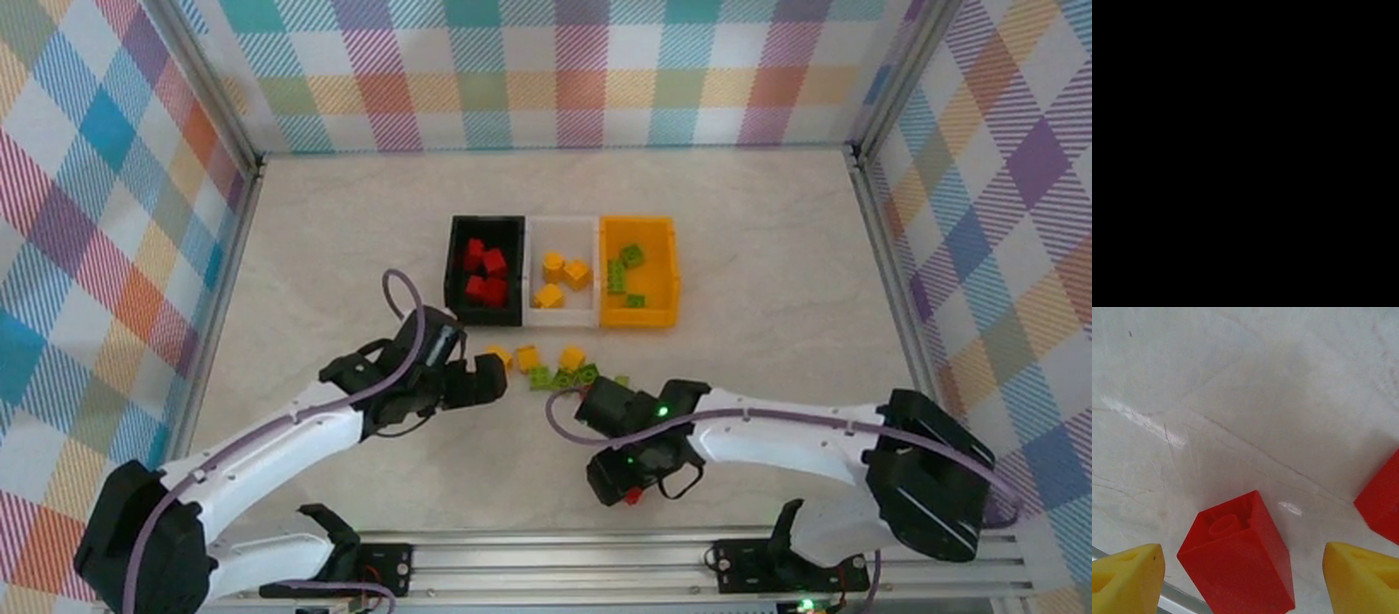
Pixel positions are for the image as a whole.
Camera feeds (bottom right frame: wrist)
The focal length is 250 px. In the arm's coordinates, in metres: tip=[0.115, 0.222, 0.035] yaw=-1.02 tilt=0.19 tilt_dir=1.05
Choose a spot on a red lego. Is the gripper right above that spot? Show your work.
Red lego: at (1238, 552)
Where the gripper would land: (1242, 556)
Gap right in the image ≈ -0.002 m
Gap up in the image ≈ 0.003 m
Image right, in the arm's axes = (cos(yaw), sin(yaw)) = (cos(-1.02), sin(-1.02)) = (0.523, -0.852)
Image up, in the arm's axes = (-sin(yaw), cos(yaw)) = (0.852, 0.523)
Move = gap right * image right + gap up * image up = -0.002 * (0.523, -0.852) + 0.003 * (0.852, 0.523) = (0.002, 0.003) m
Goal = tip + move = (0.115, 0.222) + (0.002, 0.003) = (0.117, 0.225) m
Distance to move = sqrt(0.002^2 + 0.003^2) = 0.004 m
Lined up (within 0.02 m)? 0.004 < 0.02, so yes
